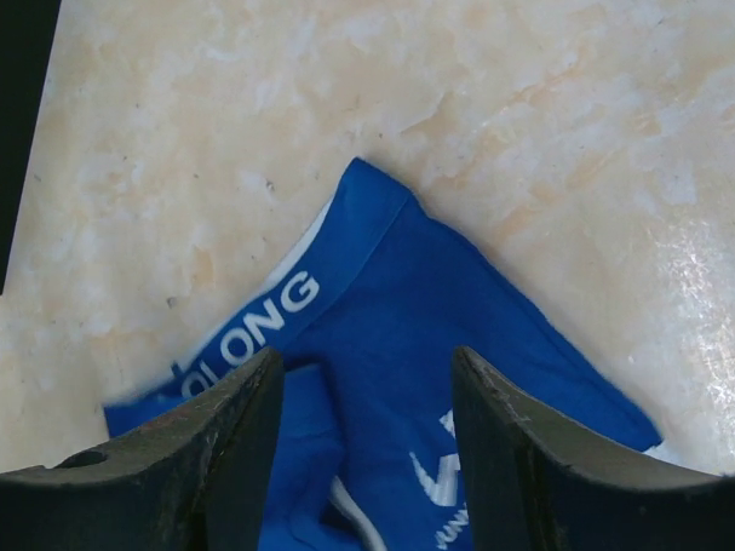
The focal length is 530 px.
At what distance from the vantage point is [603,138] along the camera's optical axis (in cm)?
20.7

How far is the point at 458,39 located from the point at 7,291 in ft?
0.99

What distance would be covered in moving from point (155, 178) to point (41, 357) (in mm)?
136

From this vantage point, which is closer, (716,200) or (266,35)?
(716,200)

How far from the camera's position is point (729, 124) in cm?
19.1

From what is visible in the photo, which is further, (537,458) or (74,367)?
(74,367)

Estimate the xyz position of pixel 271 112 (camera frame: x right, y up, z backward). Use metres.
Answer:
(-0.046, 0.080, -0.257)

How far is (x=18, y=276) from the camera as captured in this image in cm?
32.2

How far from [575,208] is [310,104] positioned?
0.426 ft

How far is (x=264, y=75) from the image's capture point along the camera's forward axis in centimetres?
25.8

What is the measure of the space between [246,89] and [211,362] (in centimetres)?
14.0

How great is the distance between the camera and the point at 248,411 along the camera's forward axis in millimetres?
106

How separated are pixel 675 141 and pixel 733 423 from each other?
11.1 cm

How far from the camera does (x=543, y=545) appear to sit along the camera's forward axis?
6.7 cm

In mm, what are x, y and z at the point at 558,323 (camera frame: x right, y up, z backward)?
(80, -20, -215)

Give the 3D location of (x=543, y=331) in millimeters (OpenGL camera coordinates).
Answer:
(73, -23, -215)

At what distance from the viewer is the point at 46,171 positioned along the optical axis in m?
0.31

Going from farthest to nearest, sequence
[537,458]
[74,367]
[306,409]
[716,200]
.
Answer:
1. [74,367]
2. [306,409]
3. [716,200]
4. [537,458]

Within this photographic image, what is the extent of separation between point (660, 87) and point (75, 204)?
0.30 m

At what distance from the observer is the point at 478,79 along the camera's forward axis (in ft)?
0.73

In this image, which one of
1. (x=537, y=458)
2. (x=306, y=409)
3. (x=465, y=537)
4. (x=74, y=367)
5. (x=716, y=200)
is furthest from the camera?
(x=74, y=367)

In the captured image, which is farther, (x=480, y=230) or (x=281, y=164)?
(x=281, y=164)

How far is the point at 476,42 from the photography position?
222mm
